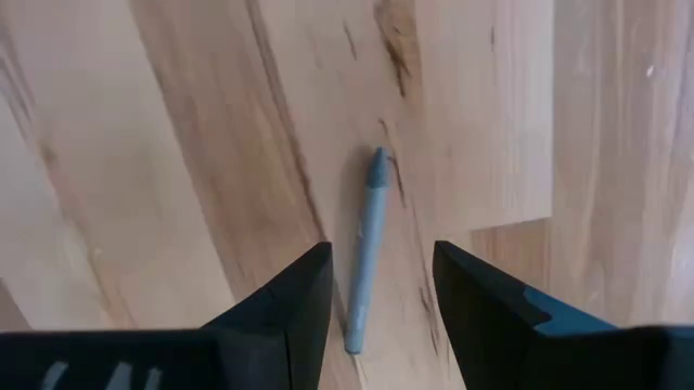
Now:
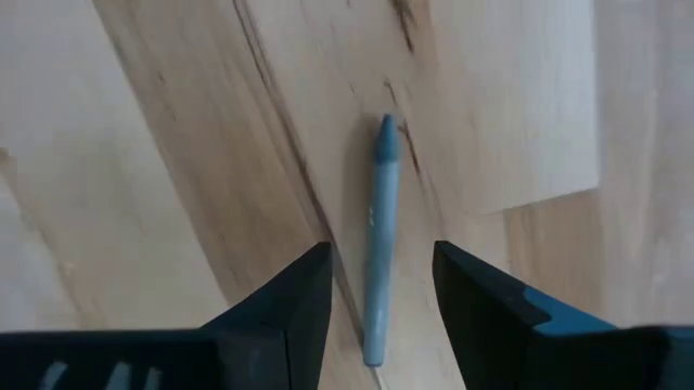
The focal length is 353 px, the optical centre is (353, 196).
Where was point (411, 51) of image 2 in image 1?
[403, 97]
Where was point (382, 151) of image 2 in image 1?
[374, 176]
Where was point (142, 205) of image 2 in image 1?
[166, 207]
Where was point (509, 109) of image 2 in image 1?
[481, 149]
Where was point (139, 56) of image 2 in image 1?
[175, 85]
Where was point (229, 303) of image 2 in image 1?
[234, 298]
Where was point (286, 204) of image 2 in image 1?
[290, 214]
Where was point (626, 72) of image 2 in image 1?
[577, 126]
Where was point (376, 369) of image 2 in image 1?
[355, 356]
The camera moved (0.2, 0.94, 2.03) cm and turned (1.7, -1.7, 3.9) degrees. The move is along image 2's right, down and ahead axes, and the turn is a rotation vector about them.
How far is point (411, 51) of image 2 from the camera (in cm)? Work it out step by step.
In image 1: (403, 97)
Lens distortion: small
With the camera's turn undone = (403, 97) rotated by (-1.7, 1.7, -3.9) degrees = (407, 104)
Shift in y = 104 - 51 = 53 px
Pixels from centre = 104 - 196 = -92 px
Depth = (focal length * move down - pixels from centre * move ahead) / shift = (353 * 0.94 - (-92) * 2.03) / 53 = (331.82 - (-186.76)) / 53 = 518.58 / 53 = 9.8 cm
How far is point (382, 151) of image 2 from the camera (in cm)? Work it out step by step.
In image 1: (374, 176)
Lens distortion: small
With the camera's turn undone = (374, 176) rotated by (-1.7, 1.7, -3.9) degrees = (383, 185)
Shift in y = 185 - 151 = 34 px
Pixels from centre = 185 - 196 = -11 px
Depth = (focal length * move down - pixels from centre * move ahead) / shift = (353 * 0.94 - (-11) * 2.03) / 34 = (331.82 - (-22.33)) / 34 = 354.15 / 34 = 10.4 cm
